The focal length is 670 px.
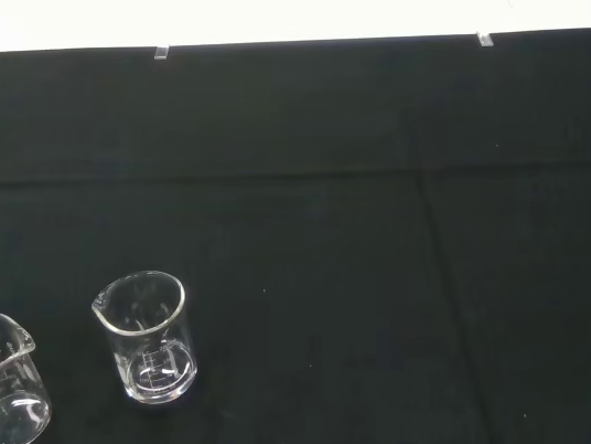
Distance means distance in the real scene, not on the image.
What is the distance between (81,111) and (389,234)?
46.9 centimetres

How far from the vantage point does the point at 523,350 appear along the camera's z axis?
2.007ft

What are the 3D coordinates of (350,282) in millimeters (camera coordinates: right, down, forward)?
(55, 61, 677)

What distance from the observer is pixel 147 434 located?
559 millimetres

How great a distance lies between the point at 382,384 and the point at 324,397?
0.169ft

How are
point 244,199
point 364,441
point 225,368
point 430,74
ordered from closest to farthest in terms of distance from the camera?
point 364,441 < point 225,368 < point 244,199 < point 430,74

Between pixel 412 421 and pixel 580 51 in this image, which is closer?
pixel 412 421

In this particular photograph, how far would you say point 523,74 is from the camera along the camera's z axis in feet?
3.20

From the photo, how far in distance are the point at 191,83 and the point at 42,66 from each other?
0.23 metres

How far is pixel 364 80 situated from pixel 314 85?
7.3 centimetres

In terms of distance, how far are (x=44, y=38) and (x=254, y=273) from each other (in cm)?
67.0

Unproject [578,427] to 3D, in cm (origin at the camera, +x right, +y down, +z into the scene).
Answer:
(23.1, 16.8, 55.3)

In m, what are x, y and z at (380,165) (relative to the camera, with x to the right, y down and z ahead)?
(0.105, -0.070, 0.822)

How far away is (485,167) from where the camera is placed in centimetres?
81.4

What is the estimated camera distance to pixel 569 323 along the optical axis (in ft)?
2.08

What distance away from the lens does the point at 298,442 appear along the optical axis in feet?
1.80

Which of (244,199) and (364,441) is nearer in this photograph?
(364,441)

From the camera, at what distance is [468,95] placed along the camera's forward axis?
93.7 centimetres

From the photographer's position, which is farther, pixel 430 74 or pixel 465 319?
pixel 430 74

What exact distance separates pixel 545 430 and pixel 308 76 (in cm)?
60.5

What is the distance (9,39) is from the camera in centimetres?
111.4

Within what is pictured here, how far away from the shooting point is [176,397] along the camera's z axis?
0.58 m

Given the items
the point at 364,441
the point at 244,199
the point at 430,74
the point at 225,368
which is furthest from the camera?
the point at 430,74
